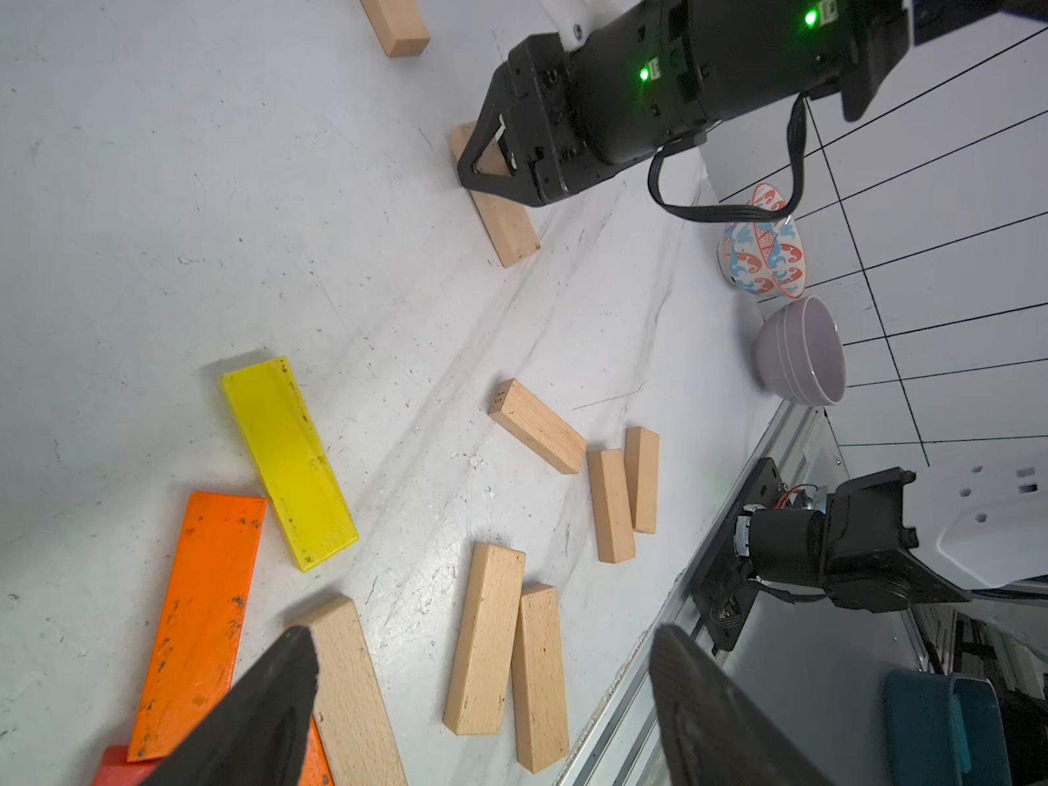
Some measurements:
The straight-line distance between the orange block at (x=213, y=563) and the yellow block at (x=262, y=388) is 7.0 cm.
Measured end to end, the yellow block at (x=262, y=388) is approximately 8.8 cm.
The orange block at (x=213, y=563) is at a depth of 17.7 cm.
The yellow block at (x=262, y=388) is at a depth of 19.7 cm.
